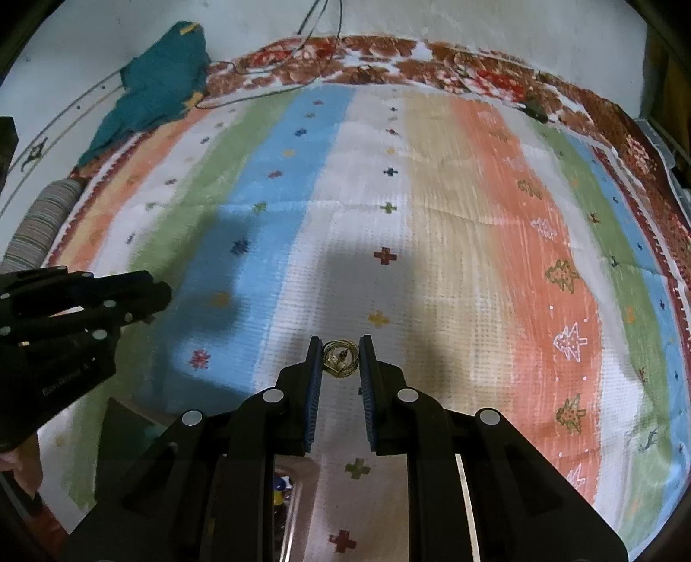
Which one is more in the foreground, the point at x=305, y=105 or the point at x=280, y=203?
In the depth comparison of the point at x=305, y=105 and the point at x=280, y=203, the closer one is the point at x=280, y=203.

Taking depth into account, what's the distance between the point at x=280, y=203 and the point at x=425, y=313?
The actual distance between the point at x=280, y=203 and the point at x=425, y=313 is close to 190 mm.

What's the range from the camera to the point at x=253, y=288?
The point at x=253, y=288 lies at roughly 227 mm from the camera.

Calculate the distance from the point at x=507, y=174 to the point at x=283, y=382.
The real-world distance between the point at x=507, y=174 and the point at x=283, y=382 is approximately 365 mm.

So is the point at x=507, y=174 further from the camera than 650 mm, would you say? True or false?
false

